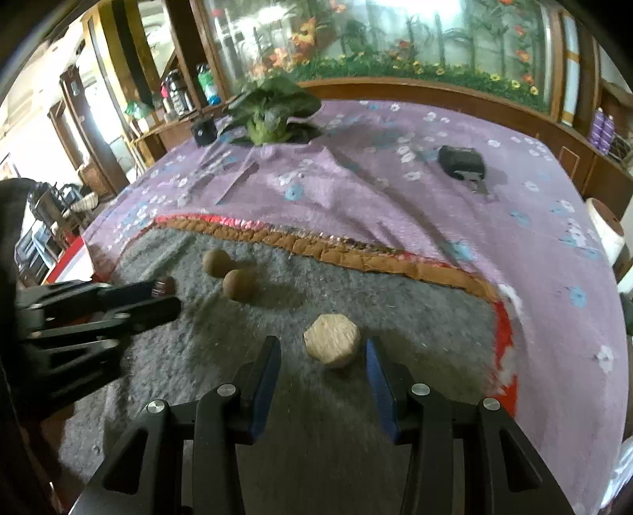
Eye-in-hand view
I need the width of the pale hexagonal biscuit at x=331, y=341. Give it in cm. Looks like 2.9 centimeters.
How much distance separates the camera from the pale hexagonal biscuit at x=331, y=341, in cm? I'd say 12.0 centimeters.
